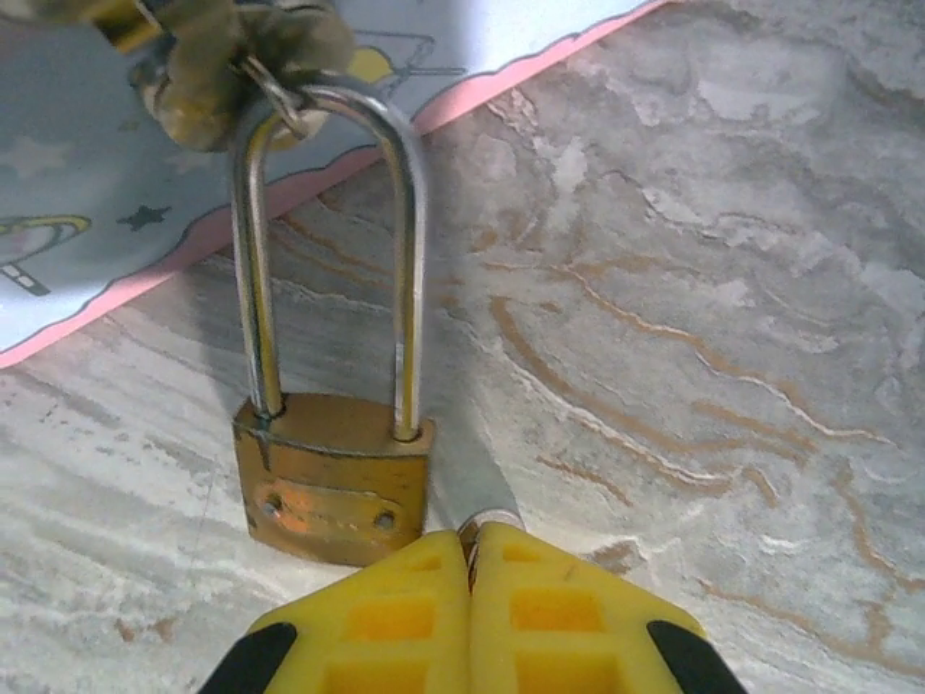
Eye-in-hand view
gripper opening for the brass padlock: 2.4 centimetres
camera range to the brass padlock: 8.1 centimetres
